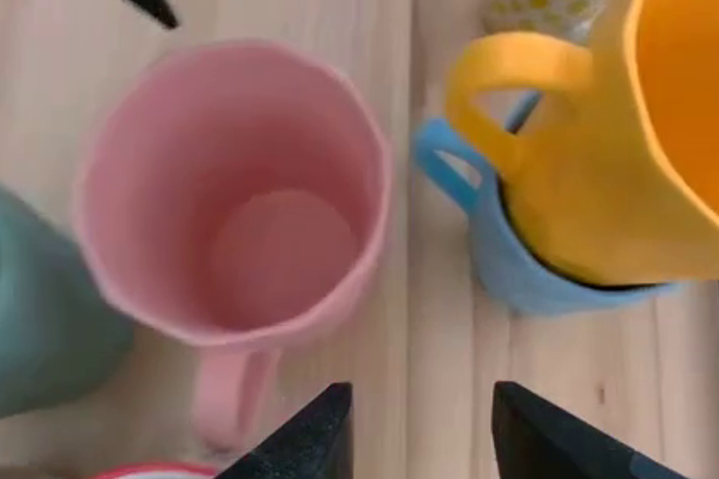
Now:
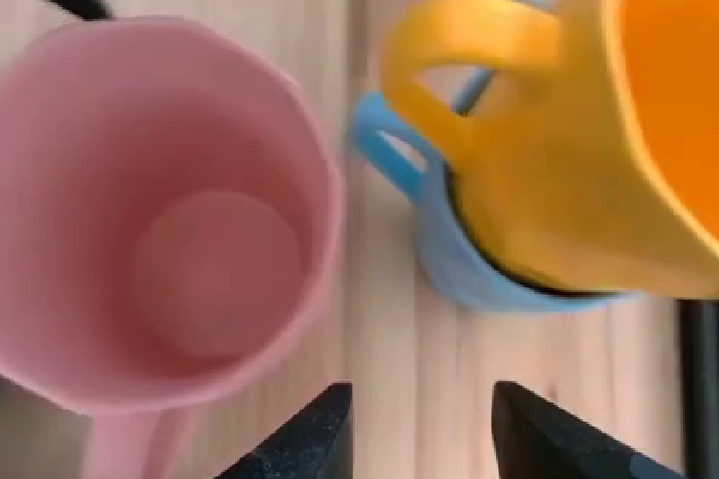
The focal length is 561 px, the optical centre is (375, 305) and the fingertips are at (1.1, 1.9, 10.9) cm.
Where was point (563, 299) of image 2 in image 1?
[608, 293]
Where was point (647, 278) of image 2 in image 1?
[674, 265]
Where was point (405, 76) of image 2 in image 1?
[465, 102]
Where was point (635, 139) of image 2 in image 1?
[653, 142]
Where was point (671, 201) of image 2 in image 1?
[687, 193]
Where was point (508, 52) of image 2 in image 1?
[549, 78]
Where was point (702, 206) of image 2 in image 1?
[716, 199]
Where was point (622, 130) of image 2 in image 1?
[642, 136]
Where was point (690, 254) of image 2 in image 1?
[705, 237]
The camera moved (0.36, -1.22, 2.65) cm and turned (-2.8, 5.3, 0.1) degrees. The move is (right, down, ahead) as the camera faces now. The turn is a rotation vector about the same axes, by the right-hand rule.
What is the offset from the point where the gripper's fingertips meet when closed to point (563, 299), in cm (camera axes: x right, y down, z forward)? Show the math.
Match in image 1: (608, 293)
Lens distortion: small
Without the rotation = (608, 293) rotated by (2.8, -5.3, -0.1) degrees = (550, 266)
Shift in y = 266 − 299 = -33 px
Pixels from centre = 266 − 305 = -39 px
Depth = (focal length × move down − pixels from centre × move ahead) ÷ shift = (561 × (-1.22) − (-39) × 2.65) ÷ (-33) = (-684.42 − (-103.35)) ÷ (-33) = -581.07 ÷ (-33) = 17.6 cm
Right of the camera = (x − centre x) × depth ÷ focal length = (563 − 375) × 17.6 ÷ 561 = 5.9 cm
Down from the camera = (y − centre y) × depth ÷ focal length = (299 − 305) × 17.6 ÷ 561 = -0.2 cm
From the fingertips = (right, down, depth) − fingertips = (5.9, -0.2, 17.6) − (1.1, 1.9, 10.9) = (4.8, -2.1, 6.7) cm
Would the fingertips close on that exact spot? no
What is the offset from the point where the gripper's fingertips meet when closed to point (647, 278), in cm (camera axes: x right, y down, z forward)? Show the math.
Match in image 1: (674, 265)
Lens distortion: small
Without the rotation = (674, 265) rotated by (2.8, -5.3, -0.1) degrees = (611, 239)
Shift in y = 239 − 278 = -39 px
Pixels from centre = 239 − 305 = -66 px
Depth = (focal length × move down − pixels from centre × move ahead) ÷ shift = (561 × (-1.22) − (-66) × 2.65) ÷ (-39) = (-684.42 − (-174.9)) ÷ (-39) = -509.52 ÷ (-39) = 13.1 cm
Right of the camera = (x − centre x) × depth ÷ focal length = (647 − 375) × 13.1 ÷ 561 = 6.4 cm
Down from the camera = (y − centre y) × depth ÷ focal length = (278 − 305) × 13.1 ÷ 561 = -0.6 cm
From the fingertips = (right, down, depth) − fingertips = (6.4, -0.6, 13.1) − (1.1, 1.9, 10.9) = (5.3, -2.5, 2.2) cm
Would the fingertips close on that exact spot? no
